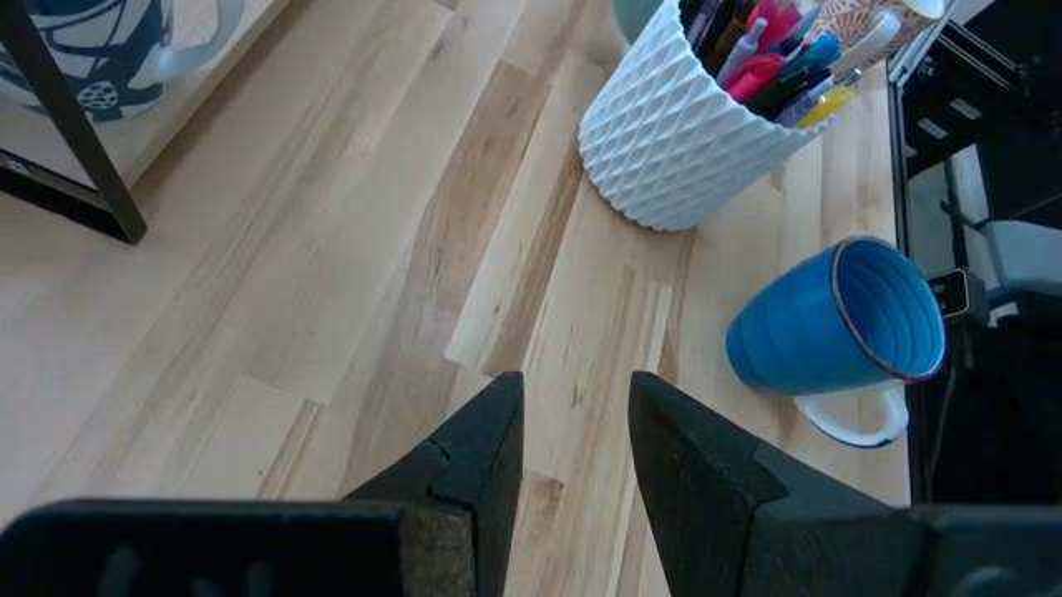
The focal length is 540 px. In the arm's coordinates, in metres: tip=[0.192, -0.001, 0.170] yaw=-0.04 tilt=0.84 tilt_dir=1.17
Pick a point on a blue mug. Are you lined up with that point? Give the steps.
Blue mug: at (838, 330)
Where the gripper would land, going straight down: (420, 486)
Error right in the image ~ 0.199 m
Error up in the image ~ 0.076 m
Image right, in the arm's axes = (cos(yaw), sin(yaw)) = (cos(-0.04), sin(-0.04)) = (0.999, -0.040)
Image up, in the arm's axes = (-sin(yaw), cos(yaw)) = (0.040, 0.999)
Move = error right * image right + error up * image up = 0.199 * (0.999, -0.040) + 0.076 * (0.040, 0.999) = (0.202, 0.068) m
Goal = tip + move = (0.192, -0.001) + (0.202, 0.068) = (0.394, 0.067) m
Distance to move = sqrt(0.202**2 + 0.068**2) = 0.213 m
Lined up (within 0.02 m)? 0.213 >= 0.02, so no
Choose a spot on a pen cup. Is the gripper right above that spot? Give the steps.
Pen cup: at (676, 148)
Where the gripper would land, going straight down: (420, 486)
Error right in the image ~ 0.119 m
Error up in the image ~ 0.185 m
Image right, in the arm's axes = (cos(yaw), sin(yaw)) = (cos(-0.04), sin(-0.04)) = (0.999, -0.040)
Image up, in the arm's axes = (-sin(yaw), cos(yaw)) = (0.040, 0.999)
Move = error right * image right + error up * image up = 0.119 * (0.999, -0.040) + 0.185 * (0.040, 0.999) = (0.126, 0.180) m
Goal = tip + move = (0.192, -0.001) + (0.126, 0.180) = (0.318, 0.179) m
Distance to move = sqrt(0.126**2 + 0.180**2) = 0.220 m
Lined up (within 0.02 m)? 0.220 >= 0.02, so no
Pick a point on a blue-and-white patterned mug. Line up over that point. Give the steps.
Blue-and-white patterned mug: at (108, 35)
Where the gripper would land, going straight down: (420, 486)
Error right in the image ~ -0.141 m
Error up in the image ~ 0.135 m
Image right, in the arm's axes = (cos(yaw), sin(yaw)) = (cos(-0.04), sin(-0.04)) = (0.999, -0.040)
Image up, in the arm's axes = (-sin(yaw), cos(yaw)) = (0.040, 0.999)
Move = error right * image right + error up * image up = -0.141 * (0.999, -0.040) + 0.135 * (0.040, 0.999) = (-0.135, 0.141) m
Goal = tip + move = (0.192, -0.001) + (-0.135, 0.141) = (0.057, 0.140) m
Distance to move = sqrt((-0.135)**2 + 0.141**2) = 0.195 m
Lined up already (within 0.02 m)? 0.195 >= 0.02, so no
